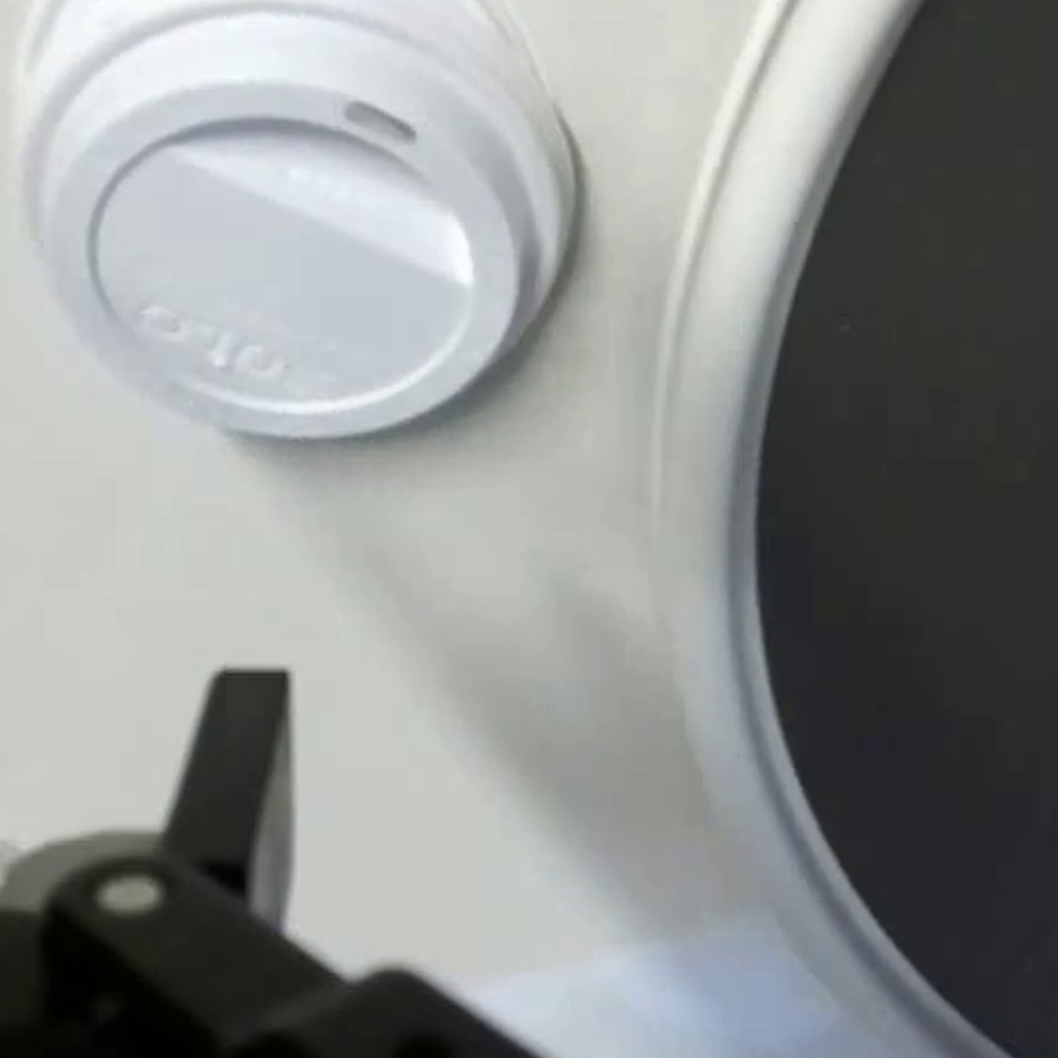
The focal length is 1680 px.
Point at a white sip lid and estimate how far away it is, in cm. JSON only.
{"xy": [291, 147], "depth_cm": 25.1}
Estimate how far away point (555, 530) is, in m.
0.319
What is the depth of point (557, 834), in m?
0.374
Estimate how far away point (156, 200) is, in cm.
25.9
